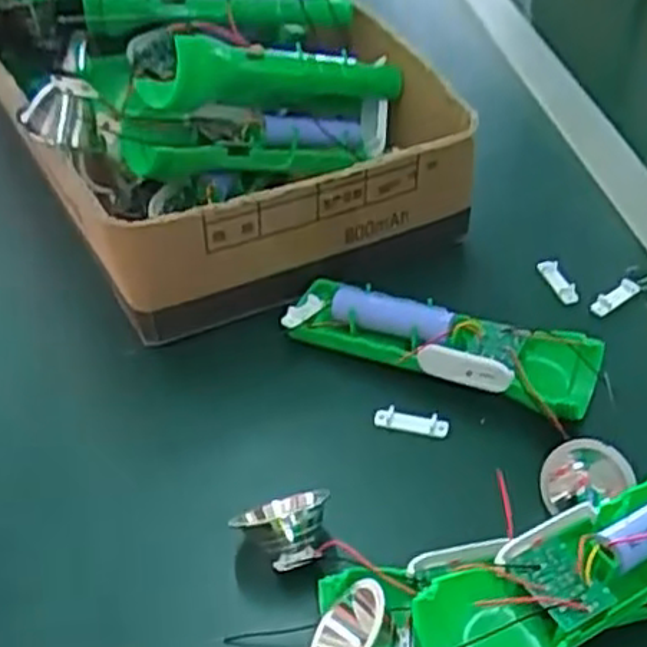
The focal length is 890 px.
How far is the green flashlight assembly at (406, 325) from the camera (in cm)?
47.7
